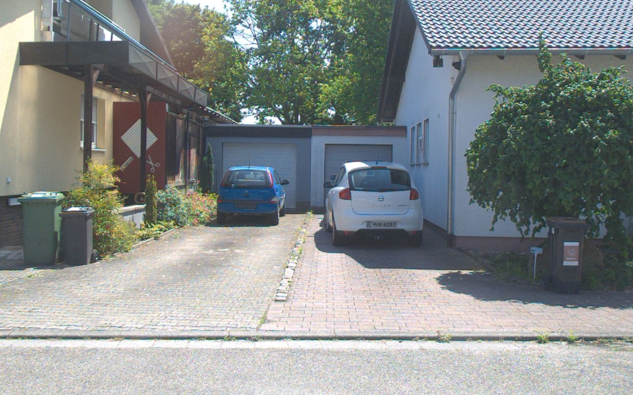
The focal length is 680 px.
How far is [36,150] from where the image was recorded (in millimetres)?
12585

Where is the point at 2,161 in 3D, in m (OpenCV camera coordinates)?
(-5.27, -0.57, 11.21)

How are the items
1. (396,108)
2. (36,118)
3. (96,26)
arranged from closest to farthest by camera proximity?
(36,118), (96,26), (396,108)

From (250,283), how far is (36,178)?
18.6 ft

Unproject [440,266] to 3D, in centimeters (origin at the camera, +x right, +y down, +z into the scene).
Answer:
(195, 104, 1084)

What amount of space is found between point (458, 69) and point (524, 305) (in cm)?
596

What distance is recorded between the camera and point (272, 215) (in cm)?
1780

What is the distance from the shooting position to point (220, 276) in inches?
384

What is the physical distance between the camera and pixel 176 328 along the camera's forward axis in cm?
654

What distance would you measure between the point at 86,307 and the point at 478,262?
6534 millimetres

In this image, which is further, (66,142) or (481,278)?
(66,142)

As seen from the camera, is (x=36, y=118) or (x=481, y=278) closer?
(x=481, y=278)

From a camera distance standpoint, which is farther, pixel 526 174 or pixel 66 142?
pixel 66 142

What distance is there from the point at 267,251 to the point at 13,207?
182 inches

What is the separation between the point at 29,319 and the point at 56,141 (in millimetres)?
7471

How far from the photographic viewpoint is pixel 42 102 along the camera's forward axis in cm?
1275

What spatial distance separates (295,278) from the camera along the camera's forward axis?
31.4 feet

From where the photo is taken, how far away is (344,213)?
42.2 feet

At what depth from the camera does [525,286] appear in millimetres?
9136

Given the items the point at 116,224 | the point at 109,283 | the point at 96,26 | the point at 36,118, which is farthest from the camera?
the point at 96,26

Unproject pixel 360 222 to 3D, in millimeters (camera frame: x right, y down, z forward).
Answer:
(815, 439, 12663)

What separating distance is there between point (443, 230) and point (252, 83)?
36.9 metres

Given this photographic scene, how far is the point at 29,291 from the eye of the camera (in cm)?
824
